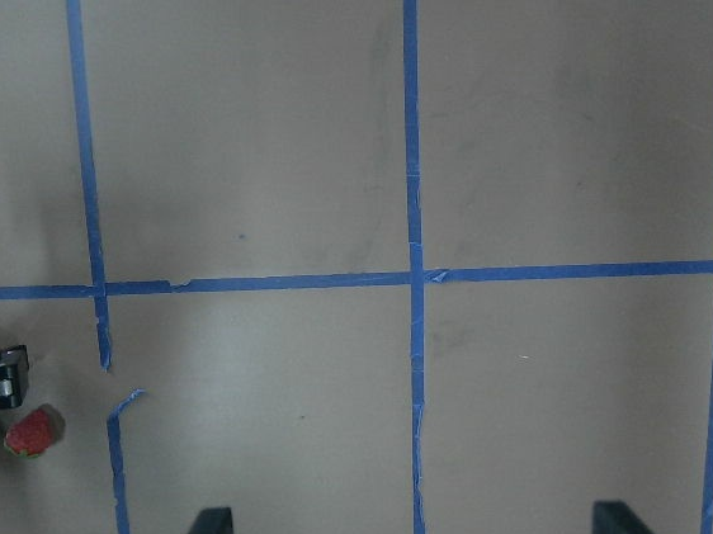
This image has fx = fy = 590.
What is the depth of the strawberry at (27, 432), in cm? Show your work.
Actual span ≈ 3.0 cm
Edges: (19, 421), (42, 452)
Apparent span = √((42 − 19)² + (452 − 421)²) = 39 px
Distance from the camera = focal length × actual span / apparent span = 590 × 3.0 / 39 = 45.4 cm
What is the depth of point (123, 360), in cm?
46.1
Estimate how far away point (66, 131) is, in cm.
43.5
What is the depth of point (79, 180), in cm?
44.1
